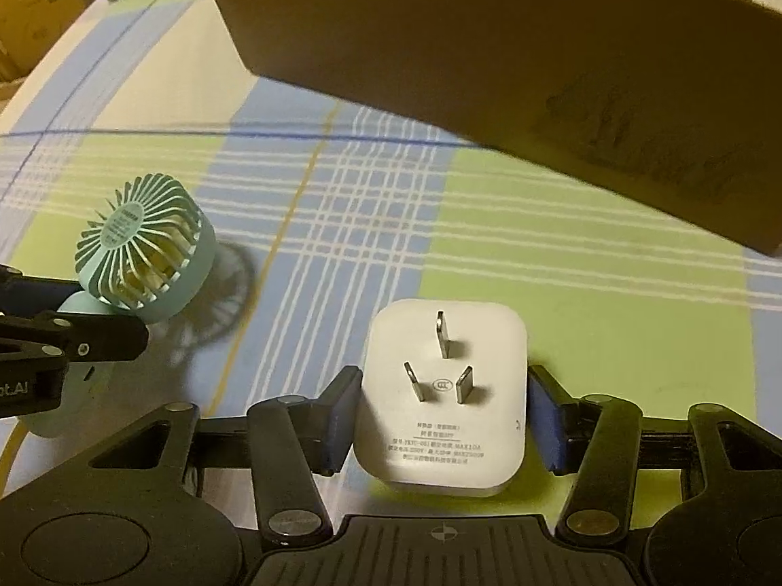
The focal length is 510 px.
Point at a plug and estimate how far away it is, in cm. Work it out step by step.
Location: (442, 408)
Edges: (362, 391), (525, 402)
Apparent span = √((525 - 362)² + (402 - 391)²) = 163 px
Real span ≈ 4.3 cm
Depth = focal length · real span / apparent span = 510 · 4.3 / 163 = 13.5 cm
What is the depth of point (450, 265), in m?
0.223
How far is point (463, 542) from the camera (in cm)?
5.5
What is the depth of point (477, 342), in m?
0.134
